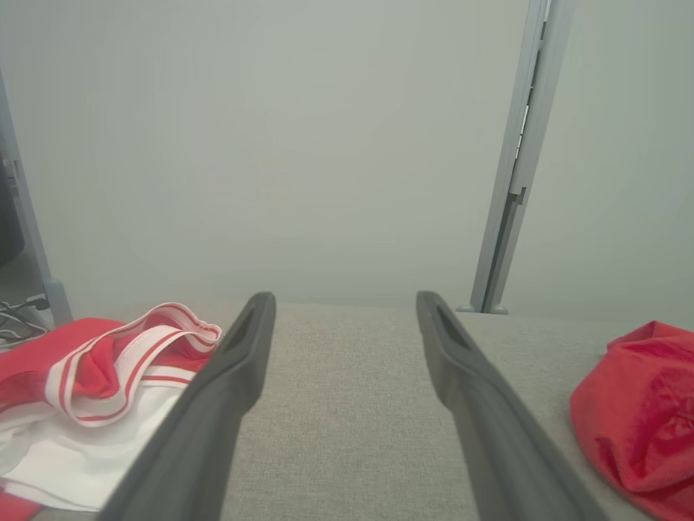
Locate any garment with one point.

x=685, y=412

